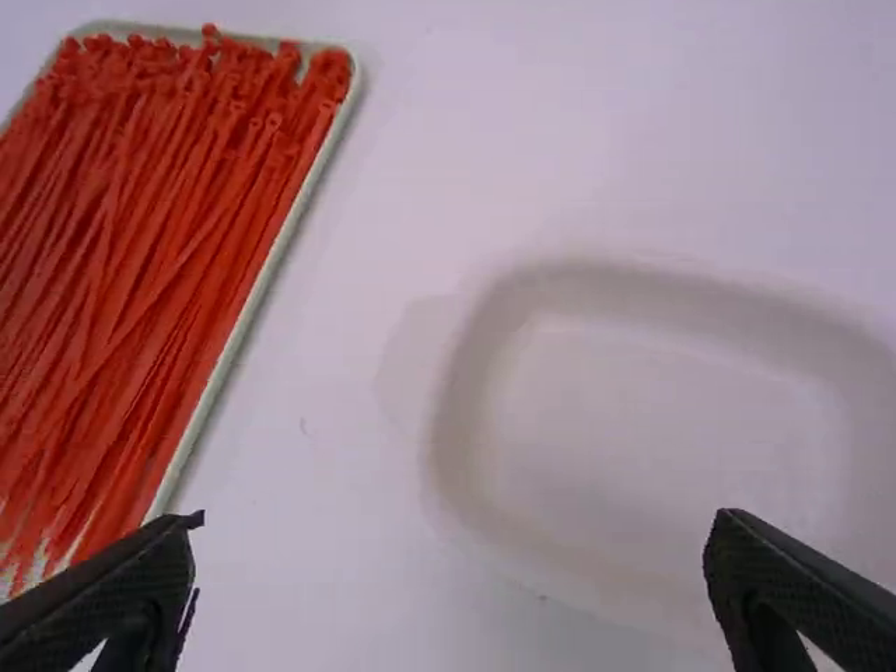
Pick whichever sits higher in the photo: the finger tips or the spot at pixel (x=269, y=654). The finger tips.
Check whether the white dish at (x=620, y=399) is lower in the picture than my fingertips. No.
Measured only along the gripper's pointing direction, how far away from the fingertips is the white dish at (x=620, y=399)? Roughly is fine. Approximately 15 cm.
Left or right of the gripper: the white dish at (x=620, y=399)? Right.
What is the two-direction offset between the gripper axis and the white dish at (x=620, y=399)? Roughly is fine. 8 cm to the right, then 6 cm down.
